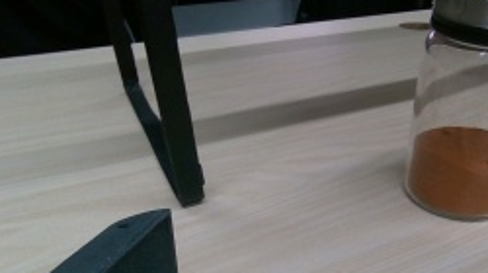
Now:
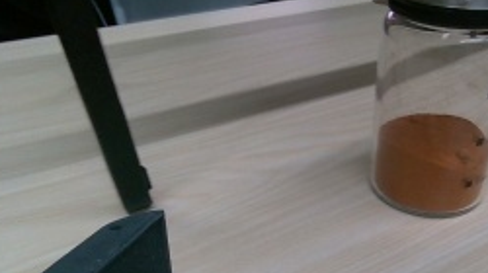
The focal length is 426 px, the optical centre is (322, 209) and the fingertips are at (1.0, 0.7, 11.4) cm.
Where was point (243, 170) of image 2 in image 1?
[285, 173]
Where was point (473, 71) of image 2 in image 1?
out of view
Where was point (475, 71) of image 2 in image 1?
out of view
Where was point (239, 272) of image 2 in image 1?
[284, 260]
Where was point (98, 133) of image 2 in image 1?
[162, 127]
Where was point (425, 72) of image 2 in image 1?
[461, 89]
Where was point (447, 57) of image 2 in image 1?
[483, 75]
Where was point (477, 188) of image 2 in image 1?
out of view
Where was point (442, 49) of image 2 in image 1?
[477, 68]
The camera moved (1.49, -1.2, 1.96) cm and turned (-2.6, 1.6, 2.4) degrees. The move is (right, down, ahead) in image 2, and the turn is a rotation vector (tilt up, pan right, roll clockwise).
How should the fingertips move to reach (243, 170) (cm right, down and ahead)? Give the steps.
In image 1: (285, 173)
Lens distortion: small
With the camera's turn undone = (285, 173) rotated by (2.6, -1.6, -2.4) degrees = (271, 155)
Disparity in x = 271 − 243 = 28 px
Pixels from centre = 271 − 322 = -51 px
Depth = (focal length × move right − pixels from centre × move ahead) ÷ disparity = (426 × 1.49 − (-51) × 1.96) ÷ 28 = (634.74 − (-99.96)) ÷ 28 = 734.7 ÷ 28 = 26.2 cm
Right of the camera = (x − centre x) × depth ÷ focal length = (243 − 322) × 26.2 ÷ 426 = -4.9 cm
Down from the camera = (y − centre y) × depth ÷ focal length = (170 − 209) × 26.2 ÷ 426 = -2.4 cm
From the fingertips = (right, down, depth) − fingertips = (-4.9, -2.4, 26.2) − (1.0, 0.7, 11.4) = (-5.9, -3.1, 14.8) cm
Would closing now pinch that exact spot? no
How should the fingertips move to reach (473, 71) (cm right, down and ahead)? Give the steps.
In image 1: out of view, so can't triangulate
Depth ≈ 17.7 cm
Right of the camera = (x − centre x) × depth ÷ focal length = (473 − 322) × 17.7 ÷ 426 = 6.3 cm
Down from the camera = (y − centre y) × depth ÷ focal length = (71 − 209) × 17.7 ÷ 426 = -5.7 cm
From the fingertips = (right, down, depth) − fingertips = (6.3, -5.7, 17.7) − (1.0, 0.7, 11.4) = (5.3, -6.4, 6.3) cm
Would closing now pinch that exact spot? no
